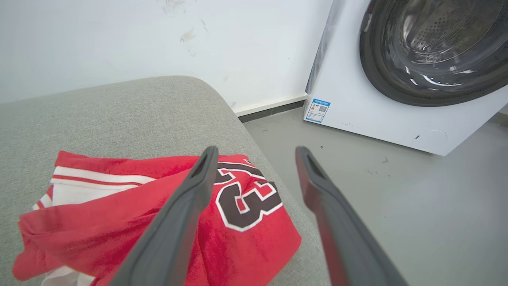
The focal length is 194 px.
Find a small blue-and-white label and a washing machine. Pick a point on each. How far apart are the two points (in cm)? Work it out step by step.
Small blue-and-white label: at (317, 110), depth ≈ 84.5 cm
Washing machine: at (357, 122), depth ≈ 85.1 cm
Gap in the image plane ≈ 19.0 cm
Depth gap = 85.1 - 84.5 = 0.6 cm
Distance = √(gap in the image plane² + depth gap²) = √(19.0² + 0.6²) = 19.0 cm
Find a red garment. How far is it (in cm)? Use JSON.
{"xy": [118, 222], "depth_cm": 13.4}
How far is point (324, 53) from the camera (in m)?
0.70
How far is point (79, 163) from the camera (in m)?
0.18
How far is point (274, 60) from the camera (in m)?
0.74
